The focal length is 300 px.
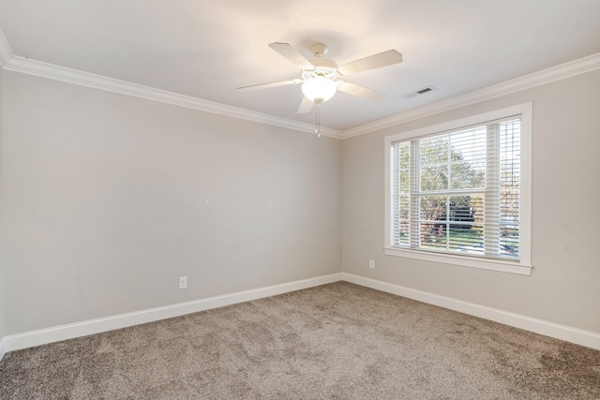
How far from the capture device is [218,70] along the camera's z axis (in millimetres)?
2686

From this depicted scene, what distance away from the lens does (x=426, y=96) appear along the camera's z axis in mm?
3312

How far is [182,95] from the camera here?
3273 mm

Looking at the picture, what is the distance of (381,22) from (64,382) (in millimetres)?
3248

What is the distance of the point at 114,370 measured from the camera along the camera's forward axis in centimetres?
220

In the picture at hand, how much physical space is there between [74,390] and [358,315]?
8.22ft

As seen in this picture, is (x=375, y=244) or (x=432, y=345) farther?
(x=375, y=244)

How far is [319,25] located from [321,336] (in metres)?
2.55

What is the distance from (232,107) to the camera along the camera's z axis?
12.0 feet

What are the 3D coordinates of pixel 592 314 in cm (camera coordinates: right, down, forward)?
(246, 97, 253)

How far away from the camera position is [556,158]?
273 centimetres

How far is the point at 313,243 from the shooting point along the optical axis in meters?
4.54

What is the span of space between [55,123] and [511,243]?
450cm

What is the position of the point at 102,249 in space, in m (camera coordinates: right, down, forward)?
(-1.89, 0.48, 2.88)

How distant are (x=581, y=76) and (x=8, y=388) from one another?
4.97 metres

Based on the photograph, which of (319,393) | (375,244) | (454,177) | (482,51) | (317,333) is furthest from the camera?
(375,244)

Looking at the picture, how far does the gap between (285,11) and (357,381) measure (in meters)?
2.49

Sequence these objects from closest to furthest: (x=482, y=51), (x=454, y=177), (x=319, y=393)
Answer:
(x=319, y=393) → (x=482, y=51) → (x=454, y=177)

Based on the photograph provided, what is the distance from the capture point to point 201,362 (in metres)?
2.30

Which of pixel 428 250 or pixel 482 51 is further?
pixel 428 250

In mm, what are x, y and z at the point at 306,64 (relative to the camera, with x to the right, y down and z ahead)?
(40, -899, 1982)

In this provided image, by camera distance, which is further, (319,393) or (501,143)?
(501,143)

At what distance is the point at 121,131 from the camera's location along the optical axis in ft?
9.81
